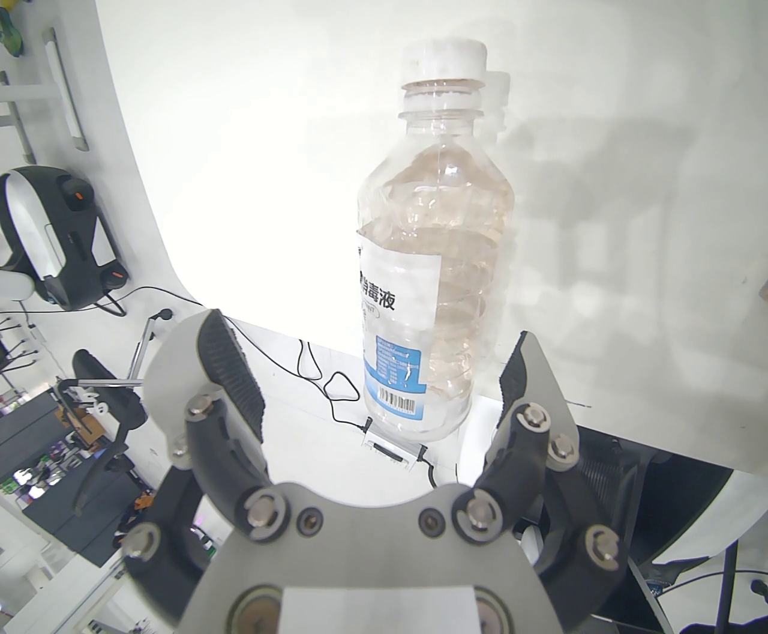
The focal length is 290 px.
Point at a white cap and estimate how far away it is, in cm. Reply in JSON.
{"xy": [444, 58], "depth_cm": 7.9}
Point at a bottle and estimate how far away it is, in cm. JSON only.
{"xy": [433, 210], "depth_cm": 9.6}
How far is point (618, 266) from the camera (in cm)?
13.3
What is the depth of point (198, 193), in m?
0.22
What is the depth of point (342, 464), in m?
1.55
